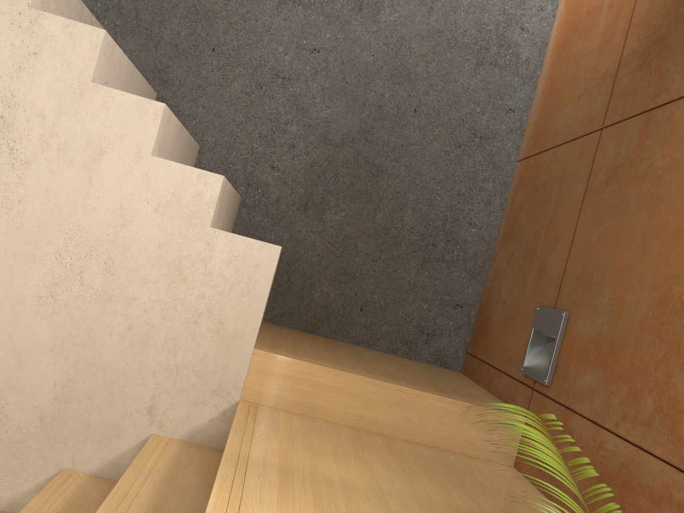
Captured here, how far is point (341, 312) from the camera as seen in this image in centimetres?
285

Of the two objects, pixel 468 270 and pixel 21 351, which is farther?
pixel 468 270

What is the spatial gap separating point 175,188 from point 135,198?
13 centimetres

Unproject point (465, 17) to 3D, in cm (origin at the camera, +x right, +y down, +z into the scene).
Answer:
(61, -117, 290)

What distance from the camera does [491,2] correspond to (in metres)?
2.91

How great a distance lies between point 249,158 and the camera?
2.81 m

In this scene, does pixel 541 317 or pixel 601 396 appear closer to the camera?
pixel 601 396

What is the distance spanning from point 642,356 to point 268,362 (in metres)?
1.14

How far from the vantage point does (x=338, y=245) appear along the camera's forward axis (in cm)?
285

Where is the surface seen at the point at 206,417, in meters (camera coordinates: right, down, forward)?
(-0.46, 0.55, 2.01)

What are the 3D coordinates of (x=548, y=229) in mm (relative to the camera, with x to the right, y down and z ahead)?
(823, -108, 2358)

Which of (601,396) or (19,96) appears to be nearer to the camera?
(601,396)

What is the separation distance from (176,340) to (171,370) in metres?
0.10

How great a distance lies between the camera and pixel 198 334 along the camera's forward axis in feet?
6.57

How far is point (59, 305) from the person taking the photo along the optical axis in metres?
1.96

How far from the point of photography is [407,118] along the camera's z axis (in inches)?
113

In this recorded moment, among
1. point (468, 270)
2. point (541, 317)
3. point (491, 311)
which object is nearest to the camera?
point (541, 317)

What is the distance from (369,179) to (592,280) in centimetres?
124

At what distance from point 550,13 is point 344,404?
2.19 meters

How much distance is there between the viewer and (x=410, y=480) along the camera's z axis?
1658mm

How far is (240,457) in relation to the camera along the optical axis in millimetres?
1484

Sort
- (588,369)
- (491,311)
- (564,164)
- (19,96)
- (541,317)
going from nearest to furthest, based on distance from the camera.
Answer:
(588,369), (19,96), (541,317), (564,164), (491,311)

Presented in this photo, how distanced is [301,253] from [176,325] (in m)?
0.95
